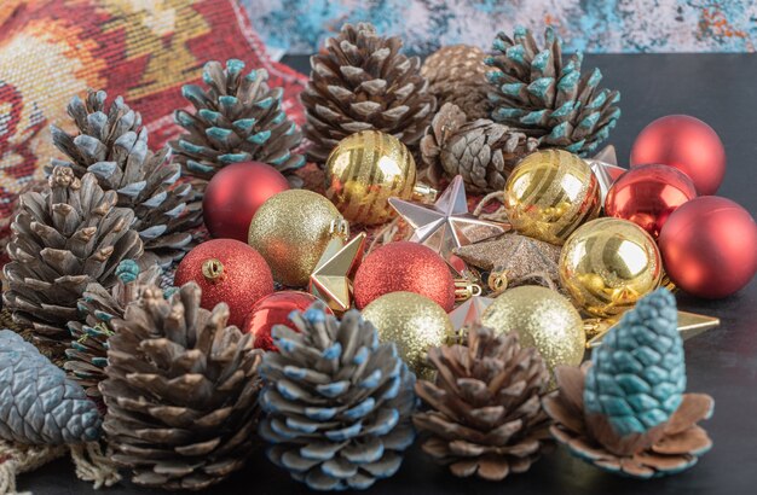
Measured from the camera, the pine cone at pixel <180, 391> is 75.9 centimeters away.
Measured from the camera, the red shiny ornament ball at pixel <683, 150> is 100.4 centimeters away.
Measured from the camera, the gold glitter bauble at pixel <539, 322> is 81.6 centimeters away.
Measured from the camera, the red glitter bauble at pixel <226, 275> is 89.3 centimeters away.
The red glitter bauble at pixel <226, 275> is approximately 5.5 centimeters in width.
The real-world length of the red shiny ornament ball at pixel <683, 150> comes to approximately 6.1 centimeters.
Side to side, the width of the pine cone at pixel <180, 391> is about 7.9 centimeters.
